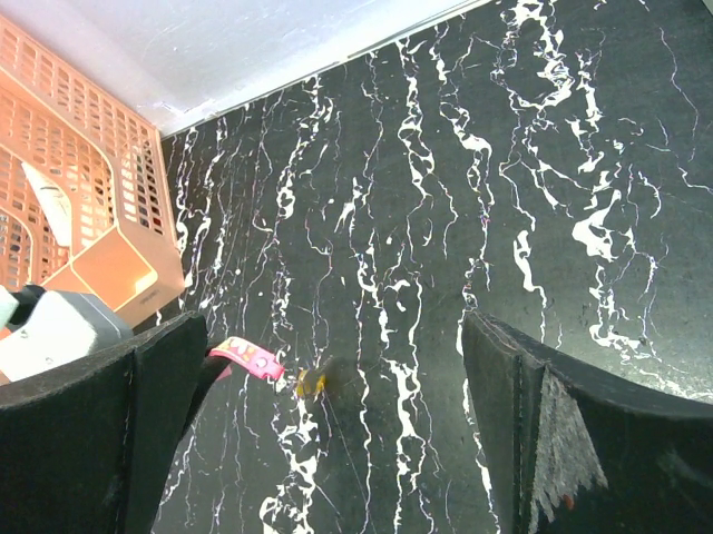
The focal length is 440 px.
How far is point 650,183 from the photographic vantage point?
1.072ft

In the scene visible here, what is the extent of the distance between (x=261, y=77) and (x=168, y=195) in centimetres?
20.9

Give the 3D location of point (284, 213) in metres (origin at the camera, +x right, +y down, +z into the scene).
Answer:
(-0.083, -0.066, 0.499)

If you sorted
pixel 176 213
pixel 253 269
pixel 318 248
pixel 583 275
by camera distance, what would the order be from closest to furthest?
1. pixel 583 275
2. pixel 318 248
3. pixel 253 269
4. pixel 176 213

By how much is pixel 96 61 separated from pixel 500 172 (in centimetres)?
55.7

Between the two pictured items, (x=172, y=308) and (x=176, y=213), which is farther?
(x=176, y=213)

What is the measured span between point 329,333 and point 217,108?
1.332ft

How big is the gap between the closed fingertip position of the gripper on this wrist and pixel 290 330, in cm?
29.8

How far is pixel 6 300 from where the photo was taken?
19.8 centimetres

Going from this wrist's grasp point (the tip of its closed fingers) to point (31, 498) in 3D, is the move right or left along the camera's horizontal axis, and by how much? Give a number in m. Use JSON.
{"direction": "left", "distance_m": 0.041}

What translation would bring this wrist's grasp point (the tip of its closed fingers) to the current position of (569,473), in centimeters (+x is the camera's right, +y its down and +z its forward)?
(4.7, 2.0, -7.1)

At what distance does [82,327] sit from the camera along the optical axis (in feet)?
0.631

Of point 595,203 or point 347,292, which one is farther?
point 347,292

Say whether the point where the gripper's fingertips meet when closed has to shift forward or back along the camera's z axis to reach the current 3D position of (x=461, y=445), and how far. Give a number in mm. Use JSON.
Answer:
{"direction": "forward", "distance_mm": 178}

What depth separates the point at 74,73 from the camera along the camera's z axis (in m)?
0.575

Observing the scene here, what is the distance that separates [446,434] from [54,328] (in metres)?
0.267

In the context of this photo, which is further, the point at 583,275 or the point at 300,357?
the point at 300,357

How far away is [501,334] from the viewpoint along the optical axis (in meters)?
0.118

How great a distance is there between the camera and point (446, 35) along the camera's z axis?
47.4 cm

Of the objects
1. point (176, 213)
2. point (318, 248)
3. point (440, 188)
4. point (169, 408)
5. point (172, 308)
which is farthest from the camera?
point (176, 213)

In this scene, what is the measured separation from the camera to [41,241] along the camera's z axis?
58.7 centimetres

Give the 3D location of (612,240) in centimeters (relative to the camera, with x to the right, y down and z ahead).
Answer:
(19.1, -2.3, 32.6)

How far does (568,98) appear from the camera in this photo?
38.1cm

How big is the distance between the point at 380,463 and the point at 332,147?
33.4cm

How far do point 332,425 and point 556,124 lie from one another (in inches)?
12.90

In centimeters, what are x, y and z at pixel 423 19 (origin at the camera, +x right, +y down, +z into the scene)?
(7.6, -28.8, 49.8)

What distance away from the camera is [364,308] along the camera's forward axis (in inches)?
16.02
